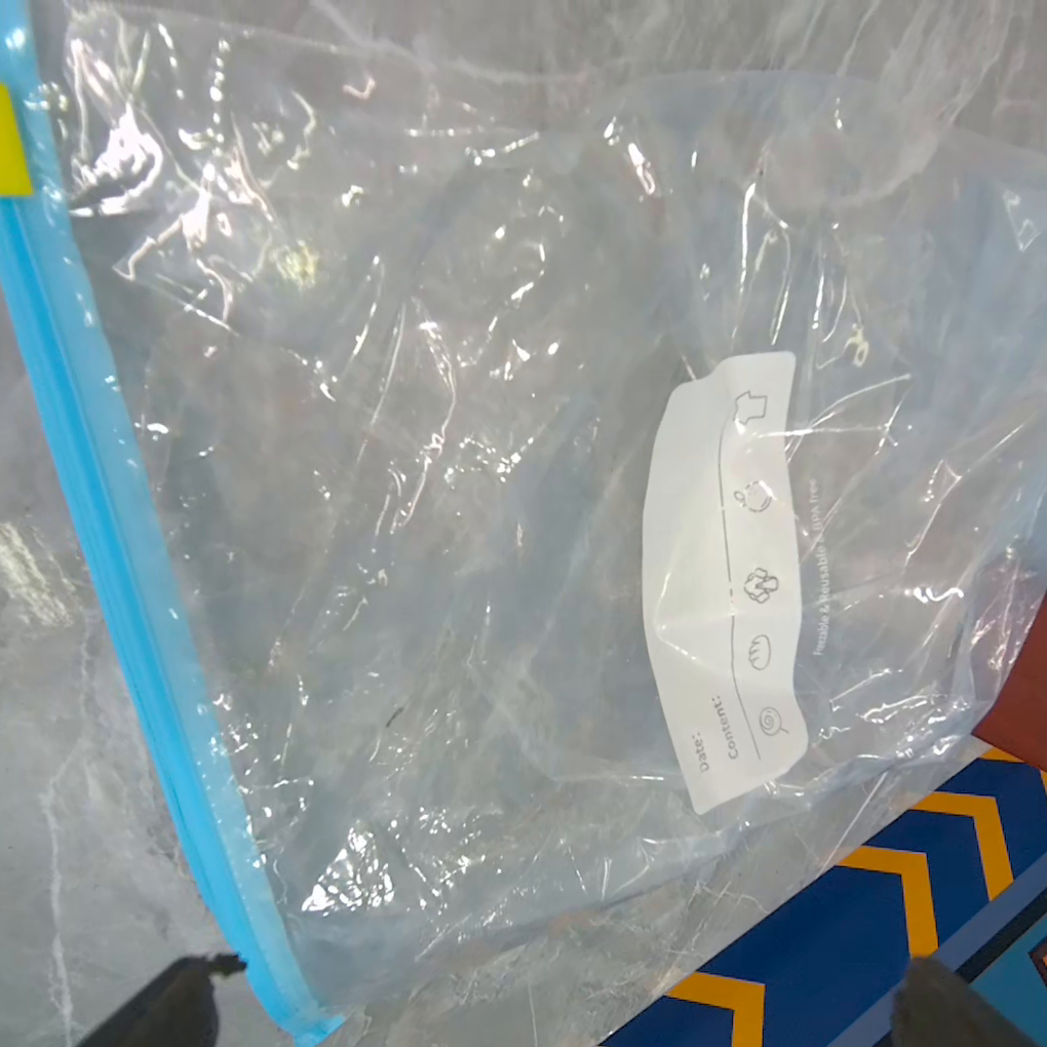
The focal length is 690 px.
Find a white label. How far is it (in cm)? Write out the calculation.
Position in the image: (724, 579)
Opposite edges: (714, 369), (729, 799)
Size in pixels = √((729 − 714)² + (799 − 369)²) = 430 px
Real size ≈ 13.5 cm
Distance = focal length × real size / size in pixels = 690 × 13.5 / 430 = 21.7 cm
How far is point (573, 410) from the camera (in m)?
0.195
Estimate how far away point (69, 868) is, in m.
0.181
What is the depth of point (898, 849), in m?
0.545
